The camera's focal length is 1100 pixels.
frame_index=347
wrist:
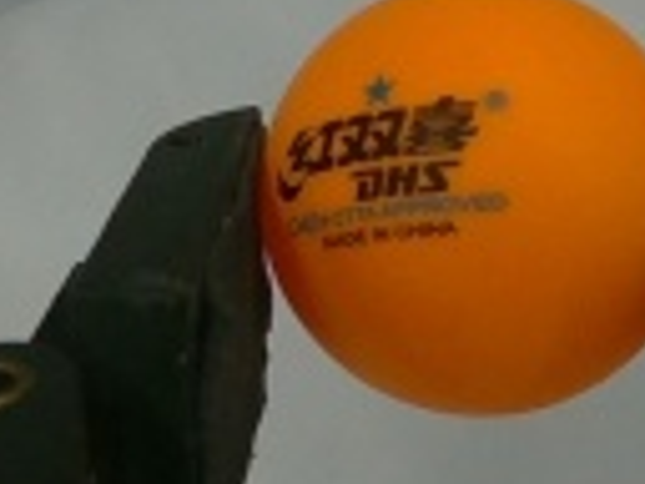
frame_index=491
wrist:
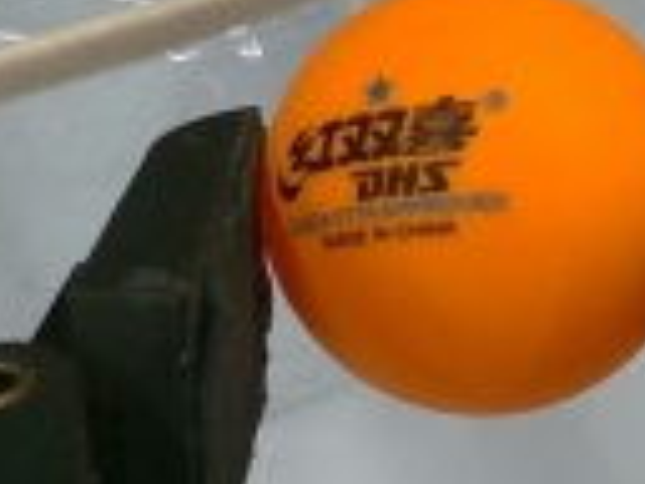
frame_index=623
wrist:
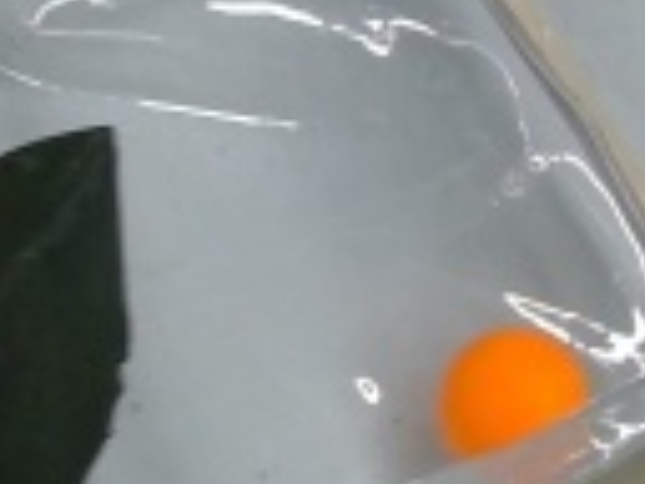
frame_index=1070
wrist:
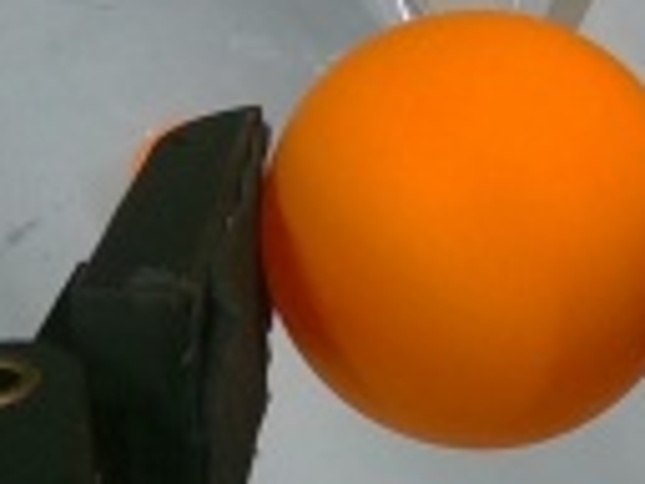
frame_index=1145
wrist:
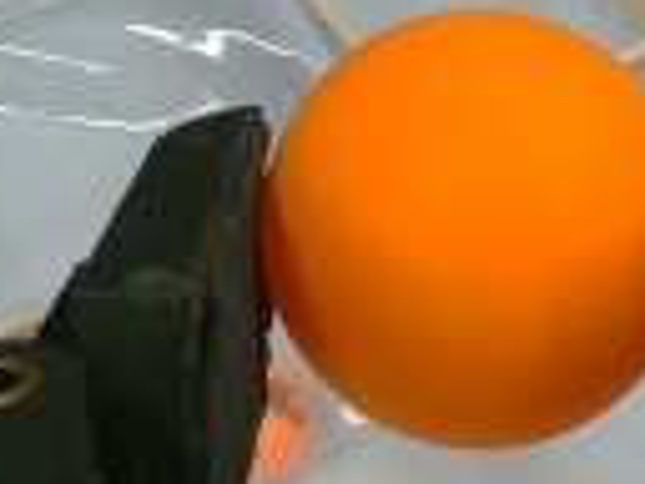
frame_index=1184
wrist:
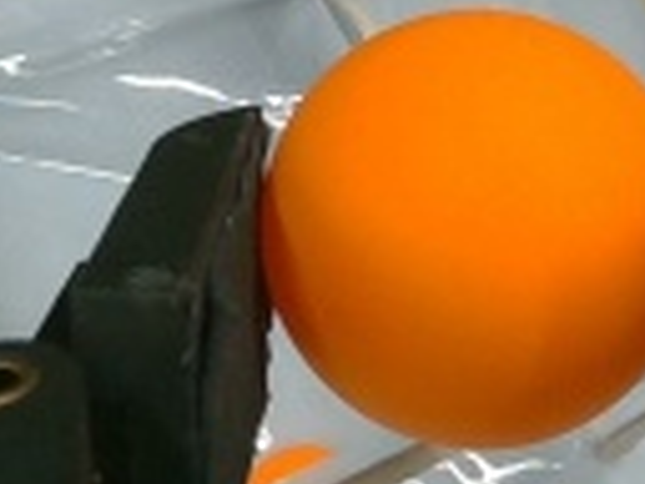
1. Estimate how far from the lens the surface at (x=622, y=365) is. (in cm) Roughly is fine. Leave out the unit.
9
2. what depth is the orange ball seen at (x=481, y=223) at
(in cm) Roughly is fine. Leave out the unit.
8
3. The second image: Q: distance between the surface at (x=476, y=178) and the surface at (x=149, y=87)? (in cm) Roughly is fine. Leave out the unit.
33
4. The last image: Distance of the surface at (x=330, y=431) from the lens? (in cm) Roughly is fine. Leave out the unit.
36
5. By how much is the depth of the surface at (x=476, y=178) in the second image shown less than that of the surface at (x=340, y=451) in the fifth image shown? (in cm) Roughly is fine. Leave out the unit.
29
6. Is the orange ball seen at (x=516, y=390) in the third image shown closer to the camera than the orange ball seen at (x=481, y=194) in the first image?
Nope
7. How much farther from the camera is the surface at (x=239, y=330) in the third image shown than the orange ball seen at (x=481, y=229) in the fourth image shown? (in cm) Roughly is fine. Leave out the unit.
24
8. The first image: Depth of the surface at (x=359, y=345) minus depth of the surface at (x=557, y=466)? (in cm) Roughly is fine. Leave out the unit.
-13
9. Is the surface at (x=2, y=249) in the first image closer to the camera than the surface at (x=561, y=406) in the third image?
Yep
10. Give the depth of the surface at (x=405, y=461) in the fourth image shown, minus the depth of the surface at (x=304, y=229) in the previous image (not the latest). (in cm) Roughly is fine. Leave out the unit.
23
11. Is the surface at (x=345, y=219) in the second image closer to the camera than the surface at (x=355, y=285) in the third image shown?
Yep
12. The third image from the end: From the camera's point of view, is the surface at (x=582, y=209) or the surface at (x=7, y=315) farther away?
surface at (x=7, y=315)
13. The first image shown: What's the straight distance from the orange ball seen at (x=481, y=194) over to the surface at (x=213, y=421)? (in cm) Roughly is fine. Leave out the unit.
2
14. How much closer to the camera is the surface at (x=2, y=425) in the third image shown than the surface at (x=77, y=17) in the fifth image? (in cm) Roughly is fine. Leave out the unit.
33
